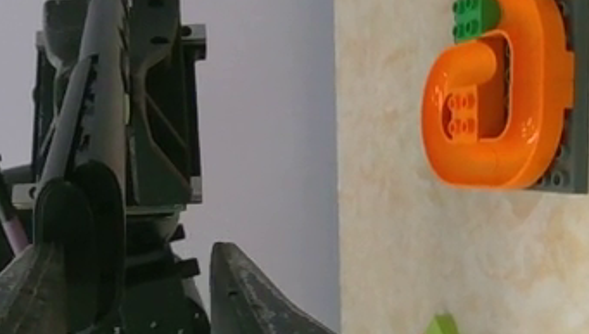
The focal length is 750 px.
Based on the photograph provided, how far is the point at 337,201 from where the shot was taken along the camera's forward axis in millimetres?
818

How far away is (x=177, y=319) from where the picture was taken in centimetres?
39.2

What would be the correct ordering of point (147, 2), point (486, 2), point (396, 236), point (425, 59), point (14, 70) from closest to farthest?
point (147, 2) → point (486, 2) → point (425, 59) → point (396, 236) → point (14, 70)

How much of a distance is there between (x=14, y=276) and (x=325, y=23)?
0.809 m

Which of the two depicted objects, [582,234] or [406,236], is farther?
[406,236]

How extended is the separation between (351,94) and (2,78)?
0.374m

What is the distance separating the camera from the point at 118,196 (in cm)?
14.3

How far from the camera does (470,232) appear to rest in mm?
569

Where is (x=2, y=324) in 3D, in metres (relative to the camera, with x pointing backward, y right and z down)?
(-0.093, -0.038, 0.021)

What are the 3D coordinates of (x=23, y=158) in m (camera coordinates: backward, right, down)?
(-0.775, -0.293, -0.009)

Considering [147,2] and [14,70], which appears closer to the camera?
[147,2]

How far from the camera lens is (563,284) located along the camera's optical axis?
471mm

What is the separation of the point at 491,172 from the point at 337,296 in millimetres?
412

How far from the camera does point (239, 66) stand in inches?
33.86

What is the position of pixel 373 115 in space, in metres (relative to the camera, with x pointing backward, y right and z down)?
(-0.729, 0.071, -0.049)

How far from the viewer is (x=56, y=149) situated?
0.495 ft

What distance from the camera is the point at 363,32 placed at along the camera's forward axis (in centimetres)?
75.5

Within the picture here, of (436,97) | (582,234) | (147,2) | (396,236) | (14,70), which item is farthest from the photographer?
(14,70)

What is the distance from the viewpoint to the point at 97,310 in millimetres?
153

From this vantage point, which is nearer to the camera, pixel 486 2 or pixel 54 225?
pixel 54 225

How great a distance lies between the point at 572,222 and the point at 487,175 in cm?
5.6

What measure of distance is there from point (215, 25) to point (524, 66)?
0.465 metres

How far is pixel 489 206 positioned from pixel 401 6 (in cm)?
21.9
